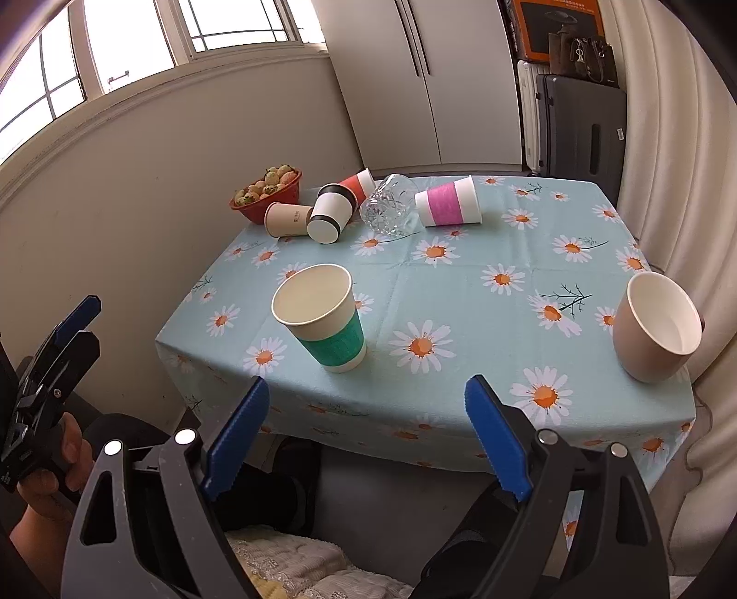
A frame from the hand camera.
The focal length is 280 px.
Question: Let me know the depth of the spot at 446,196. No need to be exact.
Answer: 15 in

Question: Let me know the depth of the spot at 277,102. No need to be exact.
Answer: 38 in

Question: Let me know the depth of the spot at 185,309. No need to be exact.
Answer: 18 in

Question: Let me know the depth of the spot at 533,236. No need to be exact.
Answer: 14 in

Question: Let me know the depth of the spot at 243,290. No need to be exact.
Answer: 17 in

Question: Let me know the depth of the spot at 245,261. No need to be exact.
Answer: 20 in

